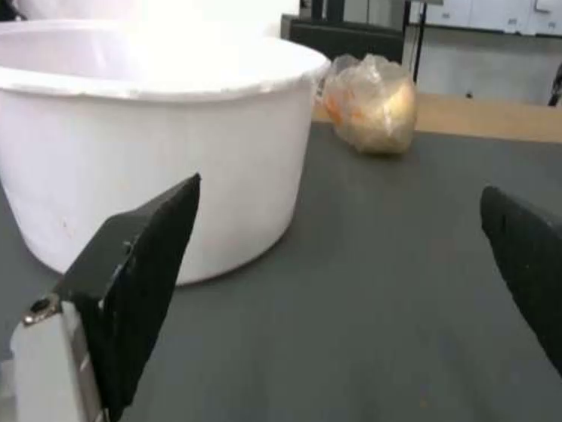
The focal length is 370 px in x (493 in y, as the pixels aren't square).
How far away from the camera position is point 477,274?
0.763 feet

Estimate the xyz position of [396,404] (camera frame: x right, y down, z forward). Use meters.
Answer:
(0.051, 0.063, 0.157)

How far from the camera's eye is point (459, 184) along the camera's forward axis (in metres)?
0.345

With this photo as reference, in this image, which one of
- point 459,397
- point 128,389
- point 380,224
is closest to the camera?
point 128,389

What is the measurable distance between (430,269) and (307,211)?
98 millimetres

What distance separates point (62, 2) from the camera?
0.760m

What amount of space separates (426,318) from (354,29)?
0.464 m

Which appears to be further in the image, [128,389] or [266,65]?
[266,65]

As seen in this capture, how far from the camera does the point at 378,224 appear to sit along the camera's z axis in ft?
0.905

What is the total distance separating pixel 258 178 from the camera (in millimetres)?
190

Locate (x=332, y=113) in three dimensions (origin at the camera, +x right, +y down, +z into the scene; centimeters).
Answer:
(6.0, -8.4, 41.7)

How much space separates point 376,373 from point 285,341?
4.5cm

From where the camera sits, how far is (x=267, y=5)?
0.731 meters

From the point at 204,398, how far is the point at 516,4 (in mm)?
3272

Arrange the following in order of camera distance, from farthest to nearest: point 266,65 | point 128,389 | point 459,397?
1. point 266,65
2. point 459,397
3. point 128,389

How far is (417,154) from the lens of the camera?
40.8 centimetres

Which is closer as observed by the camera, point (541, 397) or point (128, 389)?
point (128, 389)

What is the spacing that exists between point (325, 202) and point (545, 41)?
3.494m

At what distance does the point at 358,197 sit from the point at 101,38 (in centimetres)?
23.3

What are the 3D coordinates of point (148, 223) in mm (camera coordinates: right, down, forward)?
(-35, 2, 100)

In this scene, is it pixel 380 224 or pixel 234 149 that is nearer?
pixel 234 149

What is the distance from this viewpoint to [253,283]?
0.215 meters

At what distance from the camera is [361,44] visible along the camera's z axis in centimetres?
58.1
